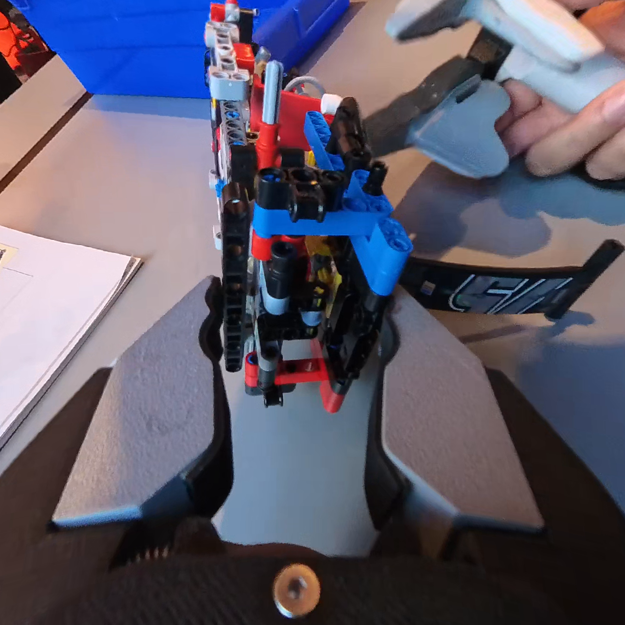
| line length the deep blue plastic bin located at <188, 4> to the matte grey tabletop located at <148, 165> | 13cm |
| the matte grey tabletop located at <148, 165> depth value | 35cm |
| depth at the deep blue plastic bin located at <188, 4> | 30cm |
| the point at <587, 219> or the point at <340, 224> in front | the point at <340, 224> |
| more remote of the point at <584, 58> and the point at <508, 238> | the point at <508, 238> |
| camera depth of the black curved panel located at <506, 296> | 16cm |
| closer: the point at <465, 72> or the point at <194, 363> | the point at <194, 363> |
